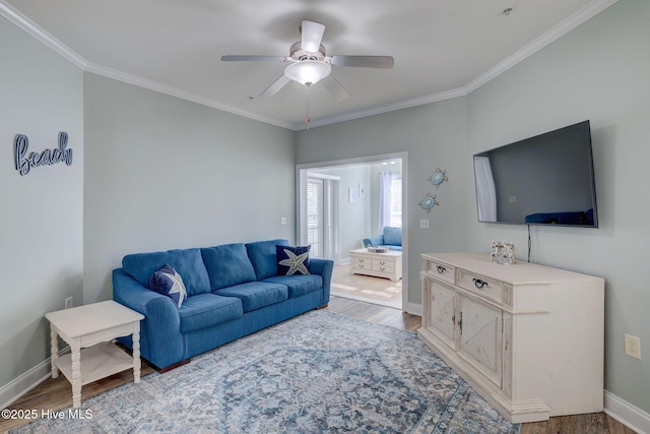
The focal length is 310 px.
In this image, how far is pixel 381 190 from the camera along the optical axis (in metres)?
8.03

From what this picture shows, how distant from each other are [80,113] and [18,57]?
66cm

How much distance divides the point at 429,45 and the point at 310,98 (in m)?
1.65

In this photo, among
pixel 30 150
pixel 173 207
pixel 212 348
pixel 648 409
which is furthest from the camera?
pixel 173 207

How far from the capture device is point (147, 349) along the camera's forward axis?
2.61m

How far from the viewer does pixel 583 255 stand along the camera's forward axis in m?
2.21

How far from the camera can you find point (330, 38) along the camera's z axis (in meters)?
2.53

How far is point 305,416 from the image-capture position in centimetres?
203

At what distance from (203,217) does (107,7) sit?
7.61 ft

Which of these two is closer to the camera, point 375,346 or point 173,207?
point 375,346

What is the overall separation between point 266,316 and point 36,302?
1950 millimetres

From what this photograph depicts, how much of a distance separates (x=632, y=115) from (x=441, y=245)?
2.21 m

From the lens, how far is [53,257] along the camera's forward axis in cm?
258

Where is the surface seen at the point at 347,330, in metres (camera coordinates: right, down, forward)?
(0.25, 1.25, 3.44)

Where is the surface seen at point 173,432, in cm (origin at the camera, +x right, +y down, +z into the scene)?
(-91, 129, 188)

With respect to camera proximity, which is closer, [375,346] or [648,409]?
[648,409]

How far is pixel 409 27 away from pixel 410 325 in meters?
2.99

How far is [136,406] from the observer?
6.99ft

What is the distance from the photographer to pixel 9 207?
219 cm

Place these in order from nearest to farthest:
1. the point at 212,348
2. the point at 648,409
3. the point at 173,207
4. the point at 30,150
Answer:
the point at 648,409 < the point at 30,150 < the point at 212,348 < the point at 173,207

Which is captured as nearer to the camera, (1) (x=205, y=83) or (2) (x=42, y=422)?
(2) (x=42, y=422)

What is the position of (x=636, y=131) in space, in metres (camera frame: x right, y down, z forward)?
(1.88, -0.52, 1.90)

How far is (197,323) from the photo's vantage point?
2.74 meters
